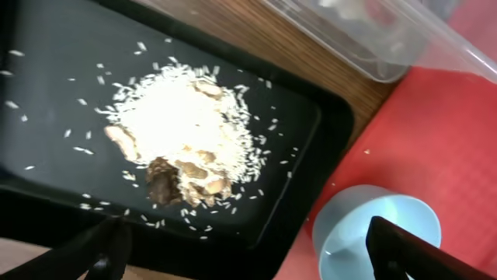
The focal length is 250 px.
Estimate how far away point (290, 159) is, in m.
0.24
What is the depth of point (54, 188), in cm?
21.1
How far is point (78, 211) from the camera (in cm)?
21.8
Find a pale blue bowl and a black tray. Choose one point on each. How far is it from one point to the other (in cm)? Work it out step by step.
Pale blue bowl: at (363, 201), depth ≈ 21.4 cm
Black tray: at (73, 34), depth ≈ 18.1 cm
Gap across the image ≈ 25.9 cm
Depth gap = 21.4 − 18.1 = 3.3 cm
Distance = √(gap across the image² + depth gap²) = √(25.9² + 3.3²) = 26.1 cm
